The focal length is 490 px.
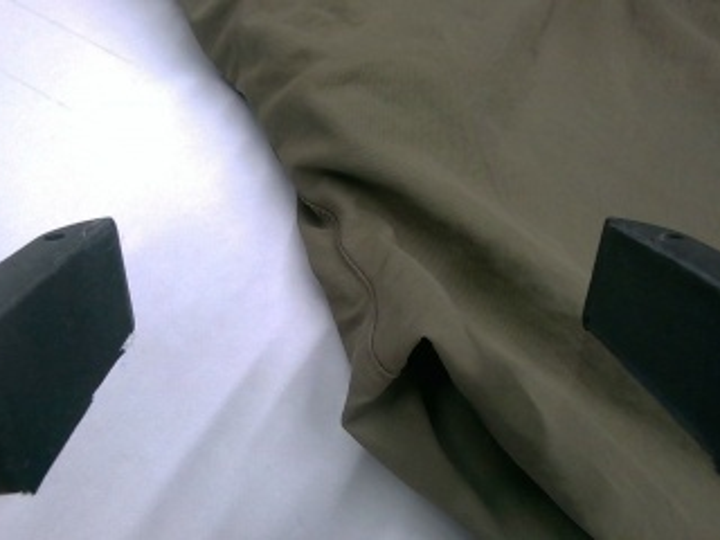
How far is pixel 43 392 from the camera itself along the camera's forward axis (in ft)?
0.21

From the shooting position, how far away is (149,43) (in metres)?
0.19

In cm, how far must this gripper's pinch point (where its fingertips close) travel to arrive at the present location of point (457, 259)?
4.1

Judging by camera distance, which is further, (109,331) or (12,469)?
(109,331)

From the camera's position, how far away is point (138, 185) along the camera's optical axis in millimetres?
155

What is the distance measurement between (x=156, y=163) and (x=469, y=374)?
12.3 centimetres

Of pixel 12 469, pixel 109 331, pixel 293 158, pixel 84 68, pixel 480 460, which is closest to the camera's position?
pixel 12 469

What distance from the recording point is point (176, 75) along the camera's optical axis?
18.2cm

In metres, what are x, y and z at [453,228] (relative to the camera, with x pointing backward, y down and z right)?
(-0.134, -0.011, 0.025)

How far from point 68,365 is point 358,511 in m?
0.08

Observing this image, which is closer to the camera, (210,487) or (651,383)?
(651,383)

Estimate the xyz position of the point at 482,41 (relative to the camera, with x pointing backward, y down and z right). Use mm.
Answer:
(-190, -88, 47)

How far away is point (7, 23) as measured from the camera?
177 millimetres

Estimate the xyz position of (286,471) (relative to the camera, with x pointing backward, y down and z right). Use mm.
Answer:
(-124, 52, -19)

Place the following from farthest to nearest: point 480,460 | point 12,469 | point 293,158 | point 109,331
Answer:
1. point 293,158
2. point 480,460
3. point 109,331
4. point 12,469

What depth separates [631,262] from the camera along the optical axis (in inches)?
3.27

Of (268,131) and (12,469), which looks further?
(268,131)

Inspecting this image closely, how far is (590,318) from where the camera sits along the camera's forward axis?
0.09m

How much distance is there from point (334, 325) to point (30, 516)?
3.47 inches

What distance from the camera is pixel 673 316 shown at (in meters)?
0.08

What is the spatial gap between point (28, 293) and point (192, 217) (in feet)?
0.32

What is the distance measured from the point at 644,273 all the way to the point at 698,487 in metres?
0.08

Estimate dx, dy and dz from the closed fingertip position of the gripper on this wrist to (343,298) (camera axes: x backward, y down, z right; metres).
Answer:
(-0.023, 0.012, -0.003)

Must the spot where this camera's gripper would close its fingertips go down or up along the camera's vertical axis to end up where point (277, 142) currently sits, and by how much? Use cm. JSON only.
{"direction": "up", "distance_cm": 3.6}

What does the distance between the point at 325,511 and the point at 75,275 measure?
0.09 metres

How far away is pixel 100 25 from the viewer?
187mm

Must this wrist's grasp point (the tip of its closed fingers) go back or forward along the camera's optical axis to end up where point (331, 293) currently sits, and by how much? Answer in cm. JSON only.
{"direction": "forward", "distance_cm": 3.1}
